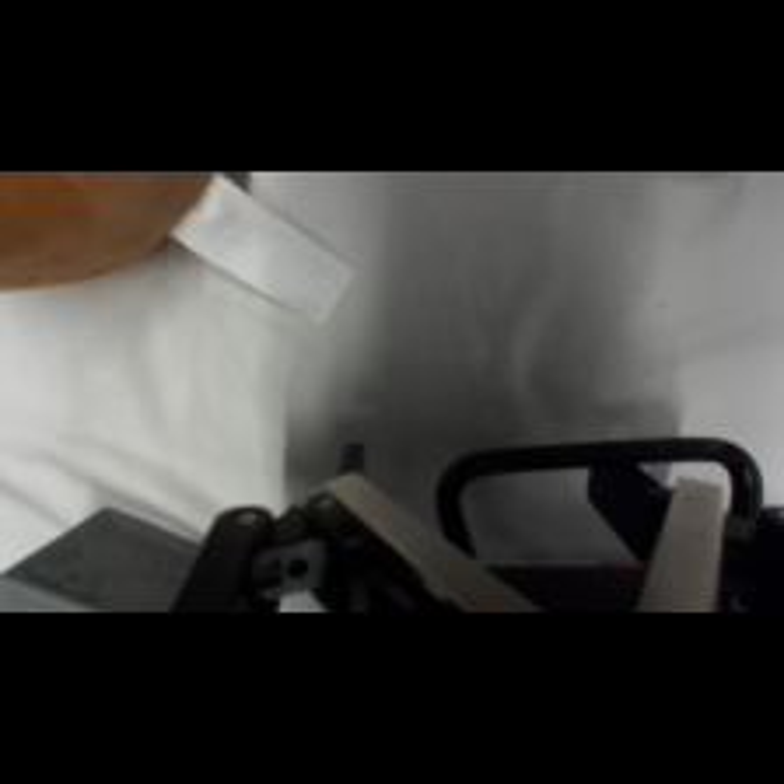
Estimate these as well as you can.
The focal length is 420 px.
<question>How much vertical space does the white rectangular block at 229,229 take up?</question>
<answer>Around 2.4 cm.</answer>
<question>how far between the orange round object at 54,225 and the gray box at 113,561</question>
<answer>Around 11.4 cm.</answer>
